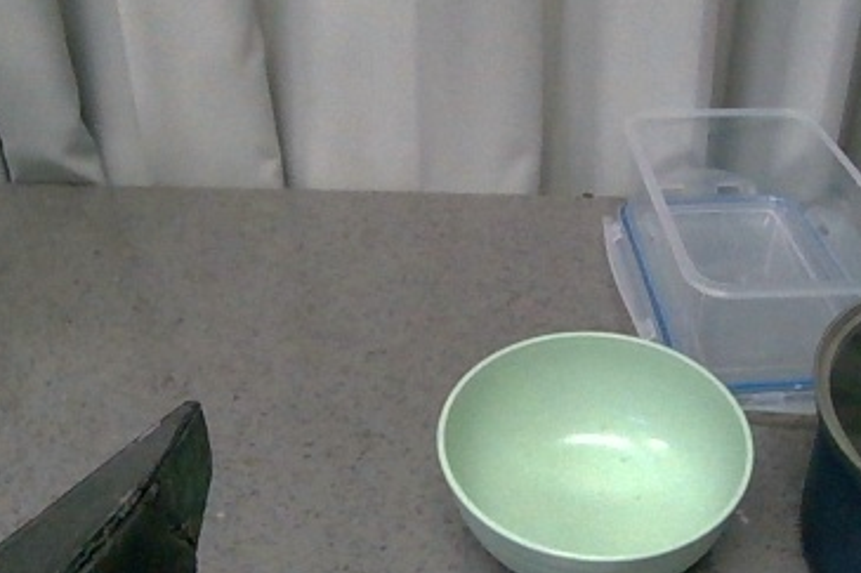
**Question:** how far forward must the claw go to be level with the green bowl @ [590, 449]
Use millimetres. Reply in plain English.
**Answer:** Depth-wise, along the approach, the green bowl @ [590, 449] lies in front of the fingers by 263 millimetres.

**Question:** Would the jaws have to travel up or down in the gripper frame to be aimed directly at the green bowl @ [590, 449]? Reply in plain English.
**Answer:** For pointing at the green bowl @ [590, 449], the required vertical shift in the gripper's own frame is down.

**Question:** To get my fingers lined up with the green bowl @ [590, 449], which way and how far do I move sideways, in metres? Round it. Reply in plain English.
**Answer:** I need to move sideways to line up with the green bowl @ [590, 449], and the move is 0.03 metres right.

